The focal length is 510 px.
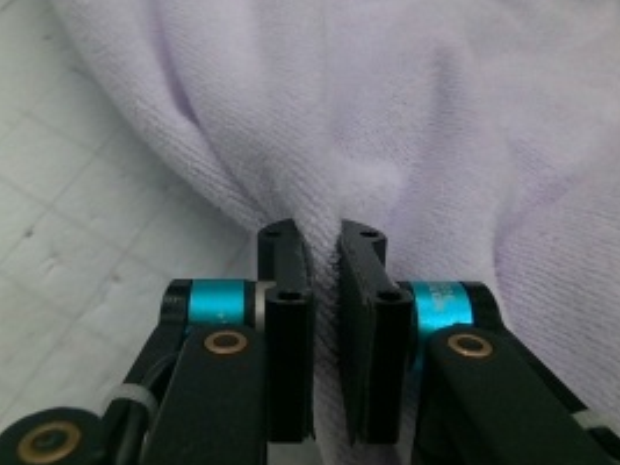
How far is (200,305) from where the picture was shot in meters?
0.081

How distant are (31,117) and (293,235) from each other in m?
0.090

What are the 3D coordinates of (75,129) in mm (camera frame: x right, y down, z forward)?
(-65, -29, 135)

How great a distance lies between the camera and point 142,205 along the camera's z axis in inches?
5.07

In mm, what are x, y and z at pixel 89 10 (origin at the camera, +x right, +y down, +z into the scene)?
(-50, -50, 110)

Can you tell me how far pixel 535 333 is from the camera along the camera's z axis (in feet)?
0.356

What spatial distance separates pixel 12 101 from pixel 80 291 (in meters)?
0.062

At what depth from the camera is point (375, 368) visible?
0.261ft

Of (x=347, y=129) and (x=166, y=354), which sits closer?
(x=166, y=354)

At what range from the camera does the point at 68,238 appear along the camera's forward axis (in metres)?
0.121

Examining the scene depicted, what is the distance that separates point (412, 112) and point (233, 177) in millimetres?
54

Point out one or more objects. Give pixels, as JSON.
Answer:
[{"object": "cloth", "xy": [472, 110]}]

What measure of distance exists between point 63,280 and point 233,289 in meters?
0.057

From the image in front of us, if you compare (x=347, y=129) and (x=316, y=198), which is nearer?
(x=316, y=198)

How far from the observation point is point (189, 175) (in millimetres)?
110

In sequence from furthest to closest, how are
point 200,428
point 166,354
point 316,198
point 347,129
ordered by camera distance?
point 347,129 > point 316,198 > point 166,354 > point 200,428

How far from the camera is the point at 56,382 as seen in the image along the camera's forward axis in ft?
0.349

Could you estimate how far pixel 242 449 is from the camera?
0.052 meters
